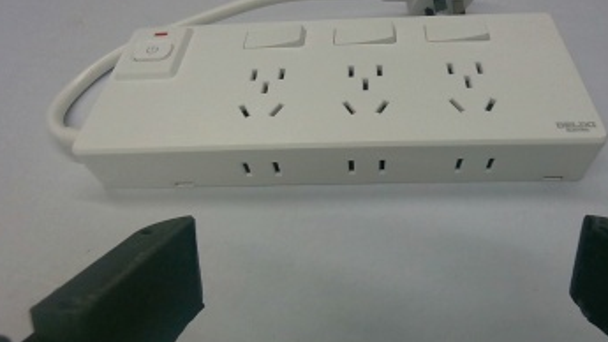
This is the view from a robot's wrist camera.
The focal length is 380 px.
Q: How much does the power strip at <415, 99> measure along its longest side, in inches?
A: 8.3 in
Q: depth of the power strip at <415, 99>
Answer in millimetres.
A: 160 mm
